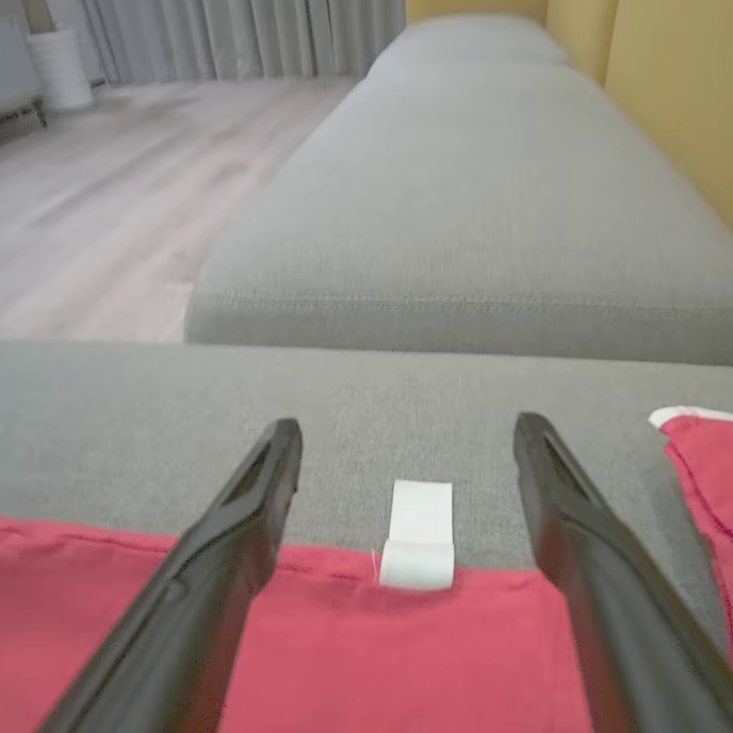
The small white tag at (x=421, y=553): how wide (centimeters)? It's about 2.4 cm across.
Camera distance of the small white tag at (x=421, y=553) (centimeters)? Looks like 19.0 cm.
